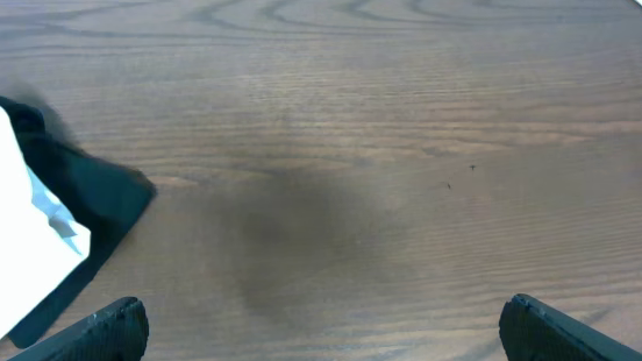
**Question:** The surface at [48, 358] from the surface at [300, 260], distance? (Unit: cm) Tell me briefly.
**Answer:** Estimated: 29.0 cm.

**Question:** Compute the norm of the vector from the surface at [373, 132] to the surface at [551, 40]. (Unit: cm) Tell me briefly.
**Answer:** About 30.0 cm.

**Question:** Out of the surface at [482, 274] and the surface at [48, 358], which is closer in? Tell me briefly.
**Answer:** The surface at [48, 358].

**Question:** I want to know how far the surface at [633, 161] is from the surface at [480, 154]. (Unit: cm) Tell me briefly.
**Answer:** 17.5 cm or so.

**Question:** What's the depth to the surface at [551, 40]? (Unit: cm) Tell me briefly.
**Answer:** Roughly 50.3 cm.

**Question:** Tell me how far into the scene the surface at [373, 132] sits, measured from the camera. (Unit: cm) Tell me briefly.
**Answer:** Close to 42.0 cm.

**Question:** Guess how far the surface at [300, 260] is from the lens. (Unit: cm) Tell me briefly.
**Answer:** Roughly 34.8 cm.

